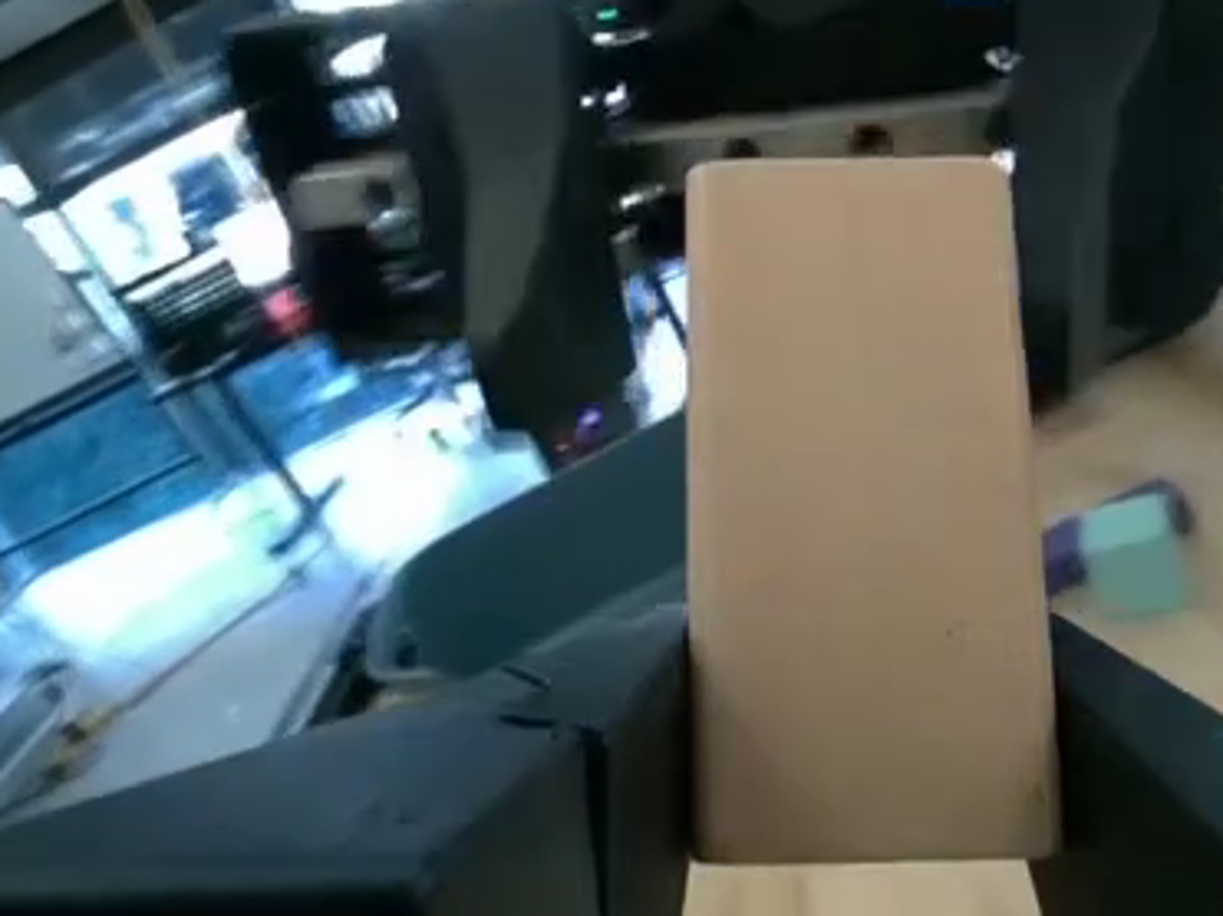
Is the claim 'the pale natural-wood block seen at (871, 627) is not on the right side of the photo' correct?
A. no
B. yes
A
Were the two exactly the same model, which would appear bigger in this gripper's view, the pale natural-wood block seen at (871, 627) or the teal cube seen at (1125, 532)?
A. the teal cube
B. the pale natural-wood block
B
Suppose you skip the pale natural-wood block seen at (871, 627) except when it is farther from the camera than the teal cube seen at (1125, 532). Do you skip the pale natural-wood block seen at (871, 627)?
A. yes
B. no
A
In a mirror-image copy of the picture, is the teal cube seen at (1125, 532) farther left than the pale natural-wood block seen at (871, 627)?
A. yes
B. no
A
